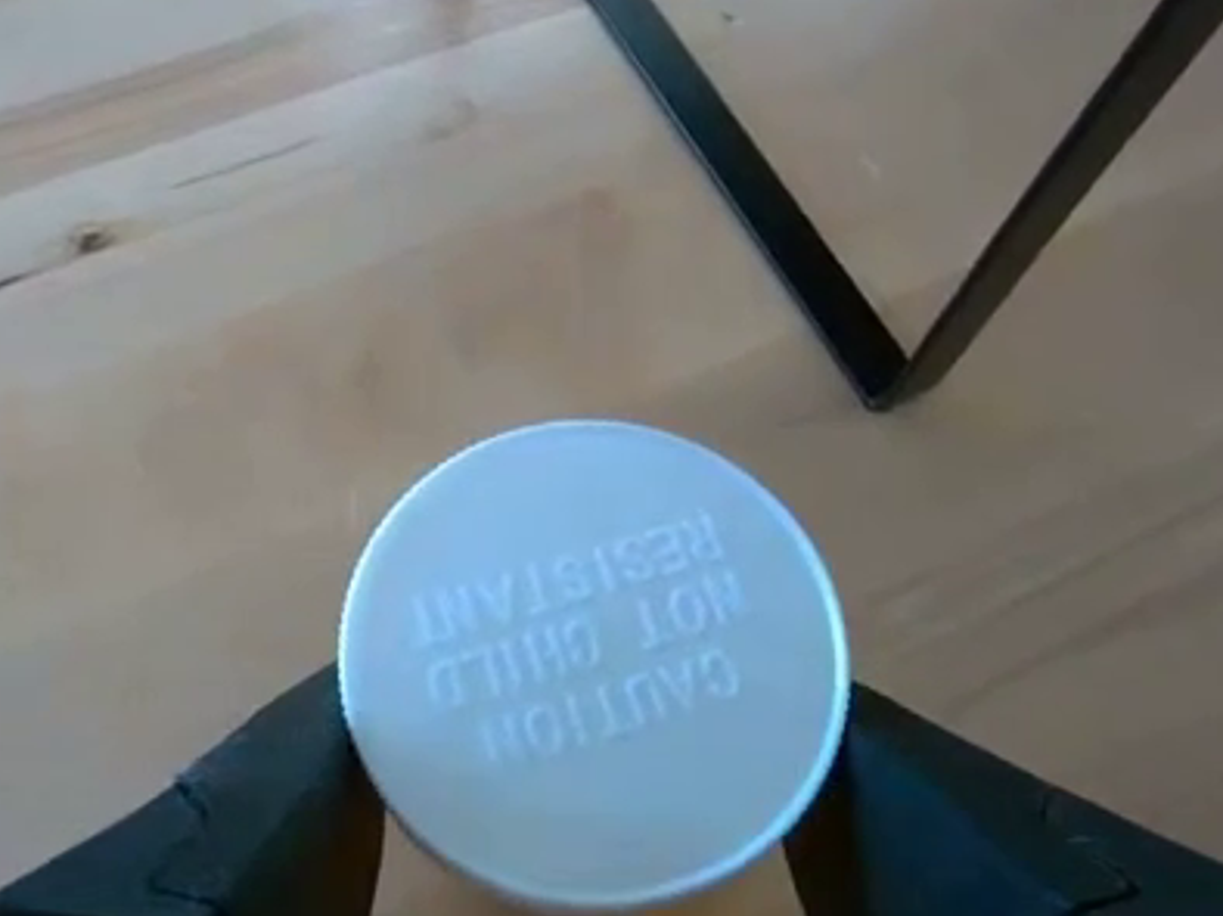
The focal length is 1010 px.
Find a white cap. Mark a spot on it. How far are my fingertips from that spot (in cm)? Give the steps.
Where the fingertips would meet: pixel (596, 709), depth ≈ 11.0 cm
White cap: pixel (597, 644), depth ≈ 8.7 cm
Forward = object depth - fingertip depth = 8.7 - 11.0 = -2.3 cm
Right of the fingertips ≈ -0.2 cm
Down from the fingertips ≈ -0.9 cm
Straight-line distance = sqrt(forward^2 + right^2 + down^2) = sqrt((-2.3)^2 + (-0.2)^2 + (-0.9)^2) = 2.5 cm
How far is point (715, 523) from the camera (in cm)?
9.2
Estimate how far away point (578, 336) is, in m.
0.17
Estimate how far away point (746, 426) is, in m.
0.17
